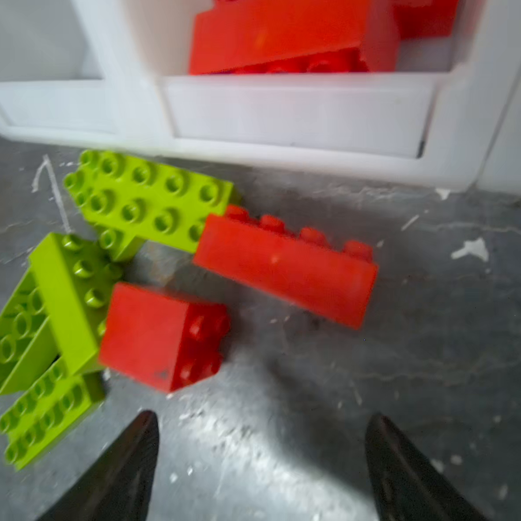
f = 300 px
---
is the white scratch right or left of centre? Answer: right
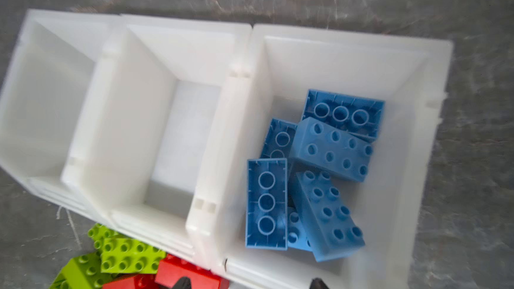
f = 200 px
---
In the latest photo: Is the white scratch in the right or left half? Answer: left
